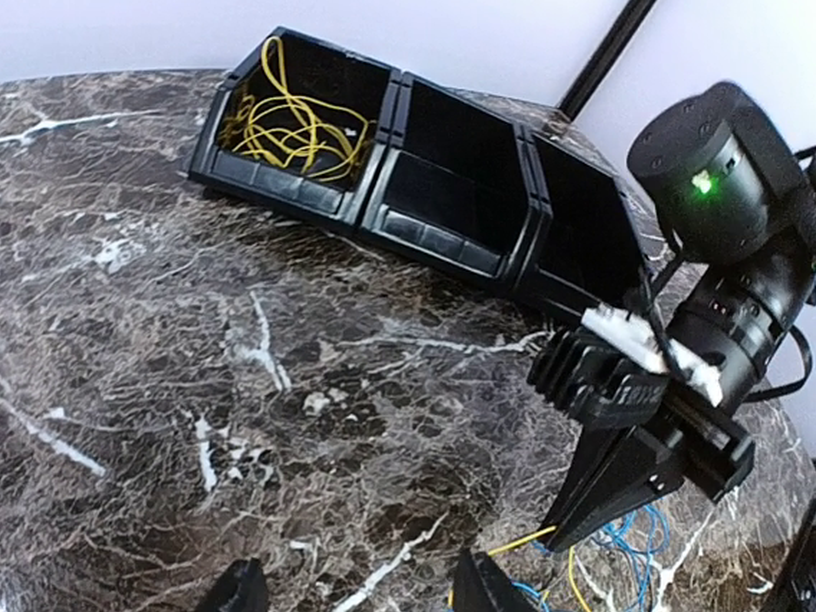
Ignoring sideways offset, the black three-compartment bin at (453,187) is ahead of the fingertips along the gripper's pointing direction by 40.1 cm.
Relative to where the gripper currently aims, the black three-compartment bin at (453,187) lies 9.3 cm to the right and 1.7 cm up.
